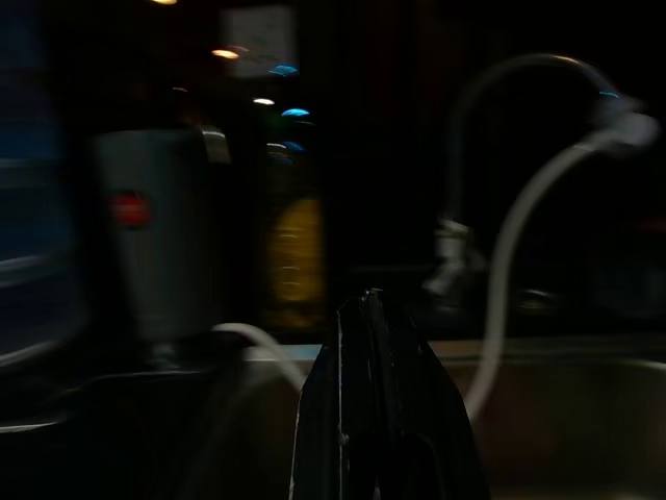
straight-line distance the surface at (449, 392) to the surface at (333, 382): 2.0 centimeters.
distance camera to the surface at (506, 345): 47.7 centimeters.
farthest of the surface at (449, 392) and the surface at (9, 473): The surface at (9, 473).
closest to lens, the surface at (333, 382) or the surface at (488, 317): The surface at (333, 382).
the surface at (399, 340)-the surface at (613, 116) closer to camera: The surface at (399, 340).
true distance the surface at (399, 340) to the surface at (488, 317): 46.0 centimeters.
the surface at (613, 116) ↔ the surface at (9, 473) distance: 55.3 centimeters.
